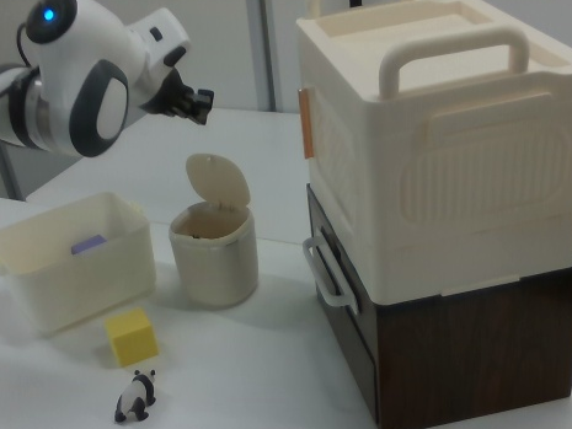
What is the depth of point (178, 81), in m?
1.018
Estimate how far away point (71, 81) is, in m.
0.843
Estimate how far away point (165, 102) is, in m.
1.012
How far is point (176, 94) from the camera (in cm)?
101.8
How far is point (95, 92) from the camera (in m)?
0.853
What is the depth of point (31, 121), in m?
0.875
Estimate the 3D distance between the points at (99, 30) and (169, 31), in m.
0.125
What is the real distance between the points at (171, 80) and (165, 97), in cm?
2.4
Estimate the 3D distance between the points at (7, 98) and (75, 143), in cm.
10.4
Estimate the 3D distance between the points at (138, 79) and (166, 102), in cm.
8.6
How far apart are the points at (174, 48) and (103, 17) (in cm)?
11.2
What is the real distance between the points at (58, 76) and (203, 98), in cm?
25.9
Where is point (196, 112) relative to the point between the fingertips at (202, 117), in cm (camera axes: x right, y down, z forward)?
-0.6, 0.3, -4.8
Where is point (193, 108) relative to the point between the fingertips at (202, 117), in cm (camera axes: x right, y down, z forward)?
-1.0, -0.2, -5.2
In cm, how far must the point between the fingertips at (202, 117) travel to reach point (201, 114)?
6.0
